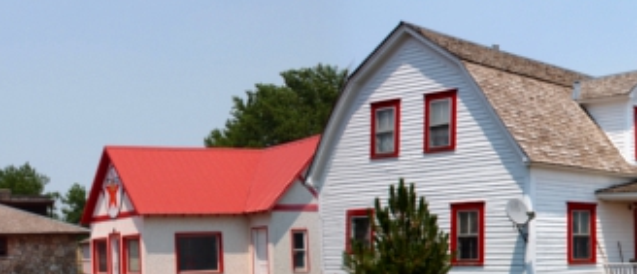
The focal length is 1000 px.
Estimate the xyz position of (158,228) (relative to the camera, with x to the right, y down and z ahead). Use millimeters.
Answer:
(-5055, 2916, 32490)

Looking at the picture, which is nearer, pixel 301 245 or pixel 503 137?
pixel 503 137

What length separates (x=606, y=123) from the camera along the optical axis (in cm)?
2427

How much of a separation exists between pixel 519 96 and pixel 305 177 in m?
6.27

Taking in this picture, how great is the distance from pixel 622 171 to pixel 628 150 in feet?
3.16

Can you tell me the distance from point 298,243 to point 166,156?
637cm

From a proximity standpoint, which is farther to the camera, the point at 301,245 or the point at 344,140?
the point at 301,245

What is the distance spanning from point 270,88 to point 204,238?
37.9 m

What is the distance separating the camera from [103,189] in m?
36.4

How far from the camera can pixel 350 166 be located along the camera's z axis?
81.6 feet

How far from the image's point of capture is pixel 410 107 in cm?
2341

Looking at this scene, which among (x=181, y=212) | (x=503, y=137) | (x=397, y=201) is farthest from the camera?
(x=181, y=212)

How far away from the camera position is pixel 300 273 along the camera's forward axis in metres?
32.4

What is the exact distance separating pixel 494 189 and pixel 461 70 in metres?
2.78

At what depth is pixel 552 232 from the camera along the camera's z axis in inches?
837

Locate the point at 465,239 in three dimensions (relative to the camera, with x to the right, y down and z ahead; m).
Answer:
(3.28, 2.31, 22.18)

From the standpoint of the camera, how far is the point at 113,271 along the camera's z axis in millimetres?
34842

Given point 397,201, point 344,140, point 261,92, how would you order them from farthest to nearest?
point 261,92 > point 344,140 > point 397,201

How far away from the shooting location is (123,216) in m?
33.9

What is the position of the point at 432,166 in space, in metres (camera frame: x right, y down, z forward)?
(2.60, 0.66, 22.82)

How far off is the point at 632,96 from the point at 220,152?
18051 millimetres

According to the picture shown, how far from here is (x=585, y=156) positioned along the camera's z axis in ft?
73.5

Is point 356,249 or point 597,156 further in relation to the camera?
point 597,156
